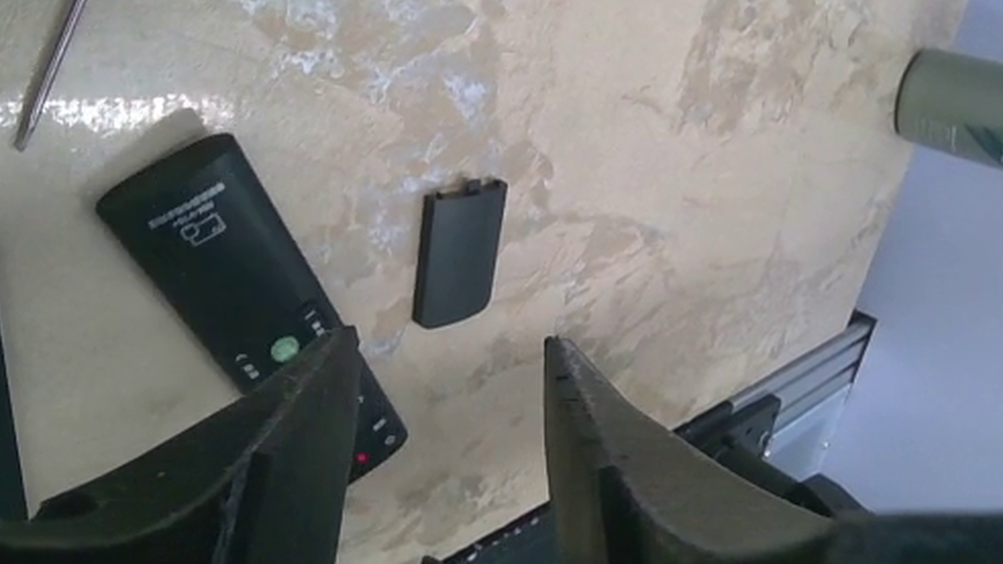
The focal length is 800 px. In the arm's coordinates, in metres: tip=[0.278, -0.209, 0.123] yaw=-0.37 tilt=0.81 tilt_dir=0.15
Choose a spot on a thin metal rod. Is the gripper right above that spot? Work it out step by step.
Thin metal rod: at (33, 106)
Spot straight below the gripper: (211, 183)
Error right in the image ~ -0.034 m
Error up in the image ~ 0.027 m
Image right, in the arm's axes = (cos(yaw), sin(yaw)) = (cos(-0.37), sin(-0.37)) = (0.932, -0.362)
Image up, in the arm's axes = (-sin(yaw), cos(yaw)) = (0.362, 0.932)
Move = error right * image right + error up * image up = -0.034 * (0.932, -0.362) + 0.027 * (0.362, 0.932) = (-0.022, 0.037) m
Target = tip + move = (0.278, -0.209) + (-0.022, 0.037) = (0.256, -0.172) m
Length of the move = sqrt((-0.022)**2 + 0.037**2) = 0.043 m
Lined up (within 0.02 m)? 0.043 >= 0.02, so no
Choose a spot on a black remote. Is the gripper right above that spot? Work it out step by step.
Black remote: at (196, 218)
Spot straight below the gripper: (211, 183)
Error right in the image ~ -0.005 m
Error up in the image ~ -0.008 m
Image right, in the arm's axes = (cos(yaw), sin(yaw)) = (cos(-0.37), sin(-0.37)) = (0.932, -0.362)
Image up, in the arm's axes = (-sin(yaw), cos(yaw)) = (0.362, 0.932)
Move = error right * image right + error up * image up = -0.005 * (0.932, -0.362) + (-0.008) * (0.362, 0.932) = (-0.008, -0.006) m
Target = tip + move = (0.278, -0.209) + (-0.008, -0.006) = (0.270, -0.215) m
Length of the move = sqrt((-0.008)**2 + (-0.006)**2) = 0.010 m
Lined up (within 0.02 m)? 0.010 < 0.02, so yes
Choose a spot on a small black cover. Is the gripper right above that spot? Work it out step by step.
Small black cover: at (463, 218)
Spot straight below the gripper: (211, 183)
Error right in the image ~ 0.099 m
Error up in the image ~ -0.048 m
Image right, in the arm's axes = (cos(yaw), sin(yaw)) = (cos(-0.37), sin(-0.37)) = (0.932, -0.362)
Image up, in the arm's axes = (-sin(yaw), cos(yaw)) = (0.362, 0.932)
Move = error right * image right + error up * image up = 0.099 * (0.932, -0.362) + (-0.048) * (0.362, 0.932) = (0.075, -0.081) m
Target = tip + move = (0.278, -0.209) + (0.075, -0.081) = (0.353, -0.290) m
Length of the move = sqrt(0.075**2 + (-0.081)**2) = 0.110 m
Lined up (within 0.02 m)? 0.110 >= 0.02, so no
